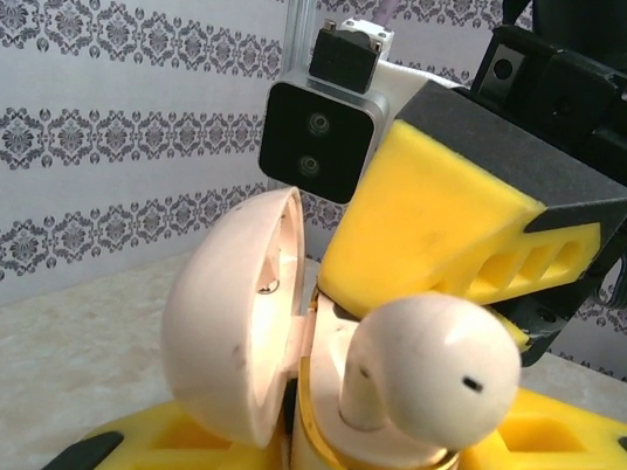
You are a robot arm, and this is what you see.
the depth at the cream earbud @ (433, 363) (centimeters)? Estimated at 4.7 centimeters.
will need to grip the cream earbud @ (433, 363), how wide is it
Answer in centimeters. Around 2.0 centimeters, I'd say.
